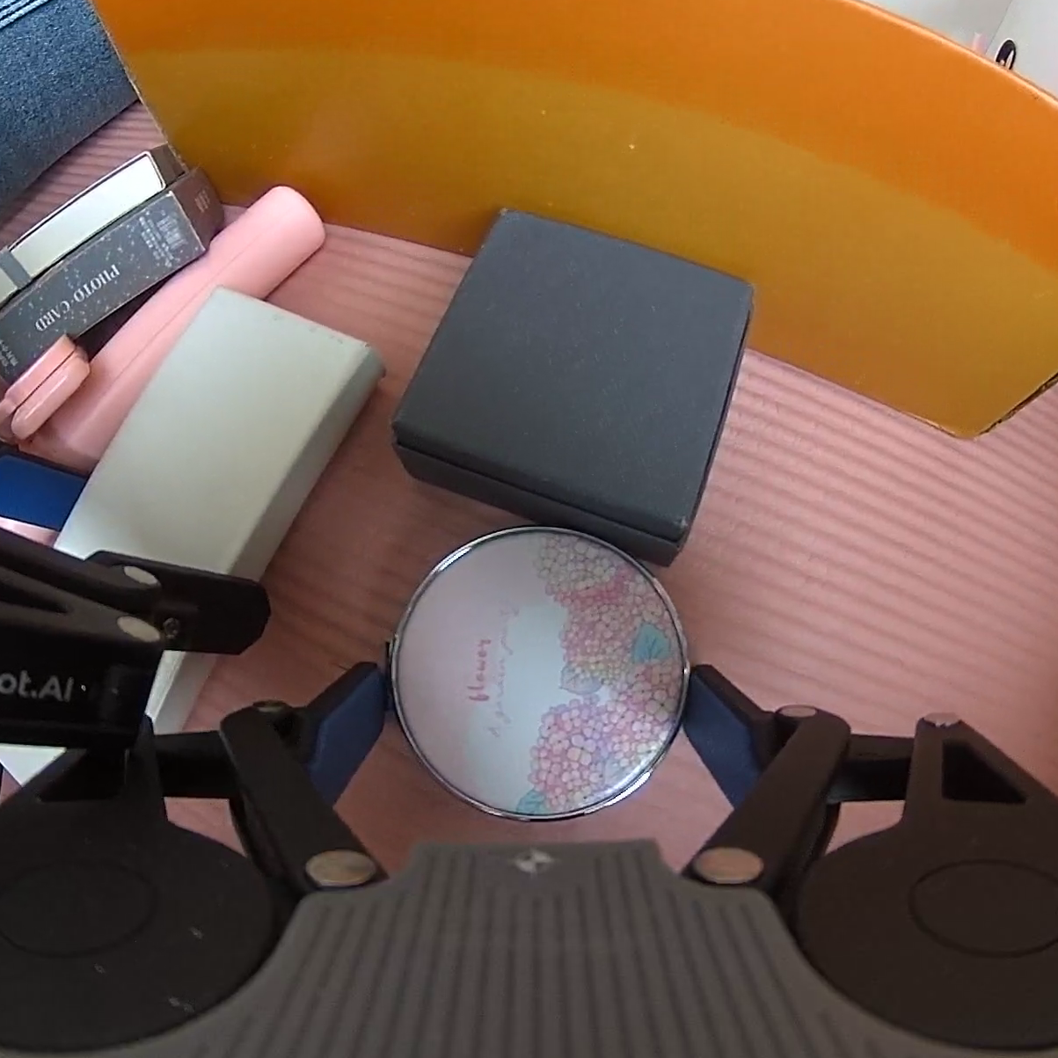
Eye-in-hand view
Q: What's the black box at 570,390's width?
A: 7.1 cm
Q: Could you estimate how far the orange-rimmed white cardboard box at 799,113 is from the camera?
A: 10.7 cm
Q: How far back from the lens is the black box at 570,390?
A: 14.9 cm
